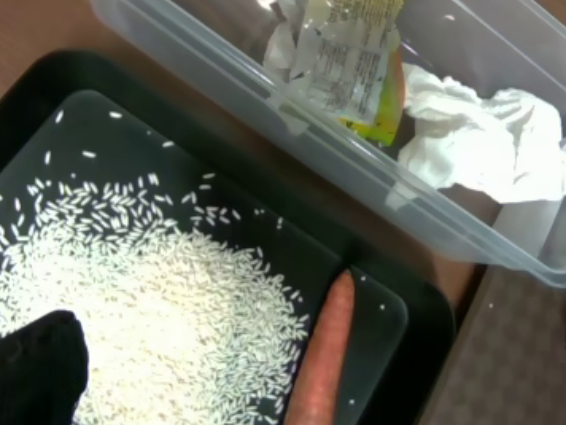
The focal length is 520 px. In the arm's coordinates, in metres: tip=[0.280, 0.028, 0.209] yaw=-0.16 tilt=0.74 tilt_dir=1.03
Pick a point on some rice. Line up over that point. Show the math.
Rice: pixel (145, 296)
Spot straight below the gripper: (200, 289)
Offset right in the picture ≈ -0.029 m
Offset up in the picture ≈ -0.005 m
Picture right, in the arm's axes = (cos(yaw), sin(yaw)) = (cos(-0.16), sin(-0.16)) = (0.987, -0.159)
Picture up, in the arm's axes = (-sin(yaw), cos(yaw)) = (0.159, 0.987)
Move = offset right × picture right + offset up × picture up = -0.029 × (0.987, -0.159) + (-0.005) × (0.159, 0.987) = (-0.029, 0.000) m
New position = tip + move = (0.280, 0.028) + (-0.029, 0.000) = (0.251, 0.028) m
Length of the move = √((-0.029)² + 0.000²) = 0.029 m
Already lined up (within 0.02 m)? 0.029 ≥ 0.02, so no
